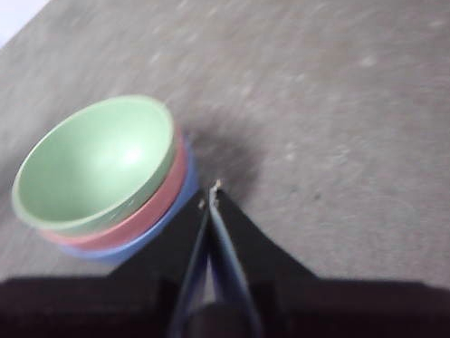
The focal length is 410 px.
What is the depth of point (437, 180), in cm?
34.5
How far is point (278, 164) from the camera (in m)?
0.42
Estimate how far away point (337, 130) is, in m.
0.42
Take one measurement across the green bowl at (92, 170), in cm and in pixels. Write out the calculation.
Actual size ≈ 14.2 cm
Opposite edges: (21, 218), (171, 118)
Apparent size = √((171 - 21)² + (218 - 118)²) = 180 px
